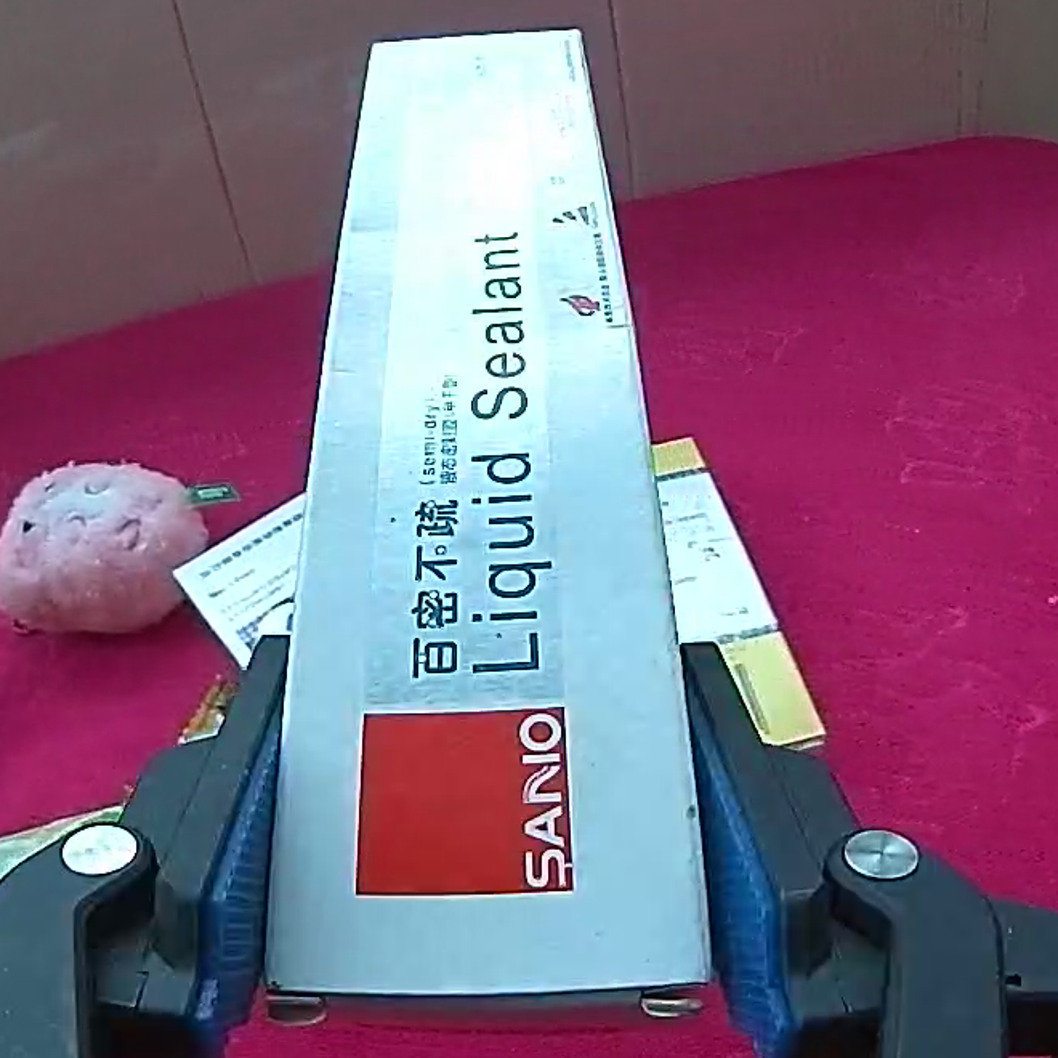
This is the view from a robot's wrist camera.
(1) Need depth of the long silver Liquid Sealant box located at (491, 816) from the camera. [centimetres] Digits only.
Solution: 8.7
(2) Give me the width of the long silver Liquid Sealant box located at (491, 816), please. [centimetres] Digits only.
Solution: 4.0
